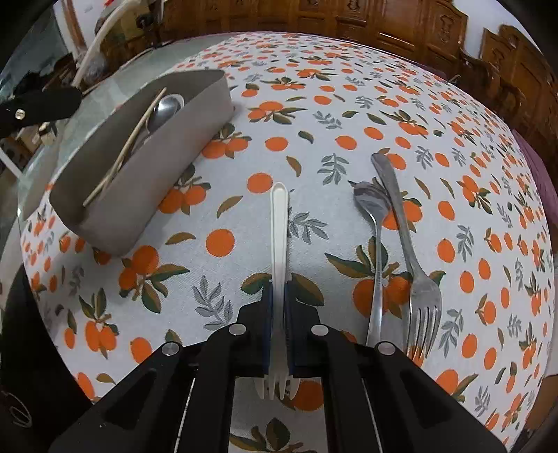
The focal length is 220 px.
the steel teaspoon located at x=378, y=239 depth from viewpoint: 14cm
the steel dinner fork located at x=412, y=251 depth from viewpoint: 13cm
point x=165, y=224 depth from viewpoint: 16cm
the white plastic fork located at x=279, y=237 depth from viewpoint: 14cm
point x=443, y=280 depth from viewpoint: 13cm
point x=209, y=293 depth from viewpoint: 13cm
